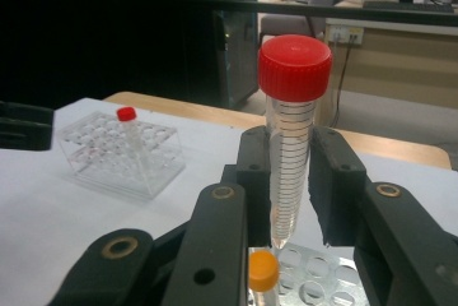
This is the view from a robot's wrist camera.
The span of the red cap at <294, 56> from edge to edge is 18mm.
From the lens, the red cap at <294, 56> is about 67mm away.
